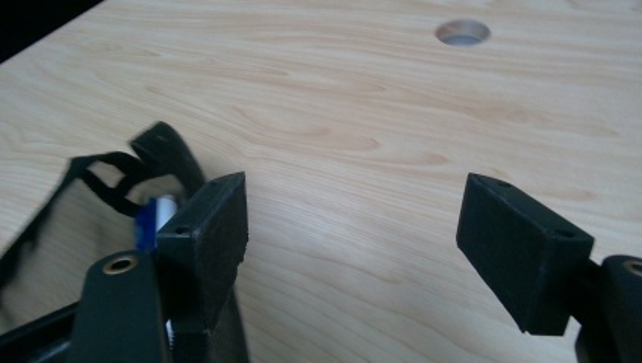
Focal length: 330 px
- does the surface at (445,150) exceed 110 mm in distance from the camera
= yes
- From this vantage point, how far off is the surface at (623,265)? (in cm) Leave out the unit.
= 6.5
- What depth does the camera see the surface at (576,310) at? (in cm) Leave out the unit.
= 7.0
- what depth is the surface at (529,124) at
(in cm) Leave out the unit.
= 23.4
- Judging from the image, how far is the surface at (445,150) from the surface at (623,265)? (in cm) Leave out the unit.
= 17.3
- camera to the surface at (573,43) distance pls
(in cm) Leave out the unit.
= 28.1
